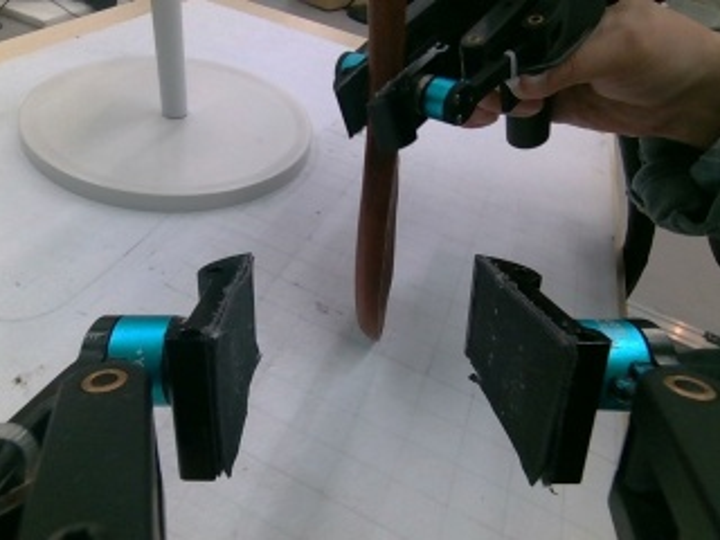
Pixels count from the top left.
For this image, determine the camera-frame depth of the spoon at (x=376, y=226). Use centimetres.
~20.1 cm
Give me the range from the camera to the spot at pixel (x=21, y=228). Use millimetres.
~257 mm
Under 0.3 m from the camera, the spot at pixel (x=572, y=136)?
no
